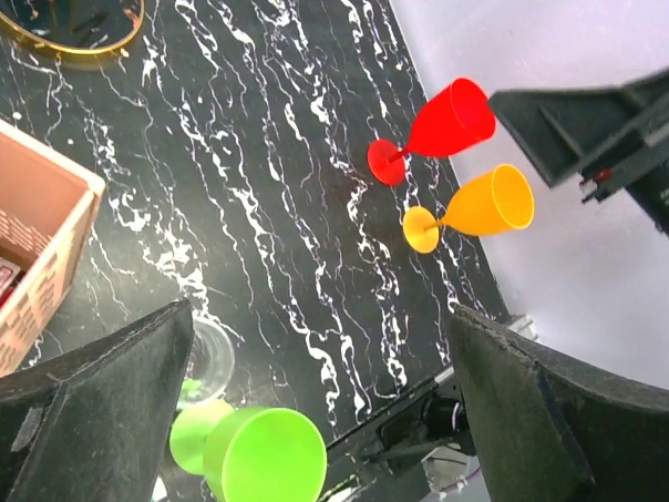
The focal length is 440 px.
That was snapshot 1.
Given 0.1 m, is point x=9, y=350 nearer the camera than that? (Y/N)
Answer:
N
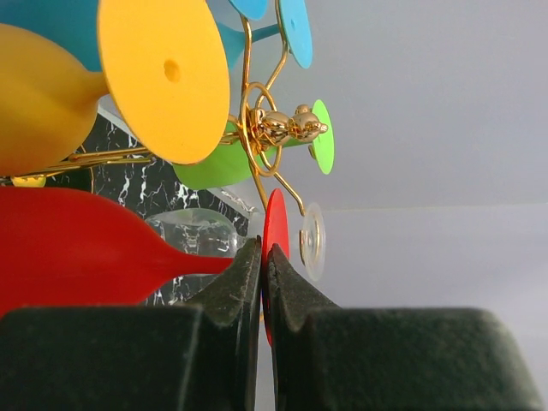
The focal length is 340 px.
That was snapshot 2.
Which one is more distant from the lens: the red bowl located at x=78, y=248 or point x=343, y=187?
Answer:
point x=343, y=187
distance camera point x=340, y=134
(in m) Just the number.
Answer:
0.544
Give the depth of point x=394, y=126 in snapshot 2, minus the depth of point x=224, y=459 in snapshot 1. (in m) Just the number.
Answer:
0.221
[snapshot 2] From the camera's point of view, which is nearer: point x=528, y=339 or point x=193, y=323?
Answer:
point x=193, y=323
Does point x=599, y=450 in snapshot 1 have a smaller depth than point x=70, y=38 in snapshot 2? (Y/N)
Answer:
Y
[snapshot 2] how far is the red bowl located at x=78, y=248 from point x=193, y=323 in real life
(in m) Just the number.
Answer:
0.142
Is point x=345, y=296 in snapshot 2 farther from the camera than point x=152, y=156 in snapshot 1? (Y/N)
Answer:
Y
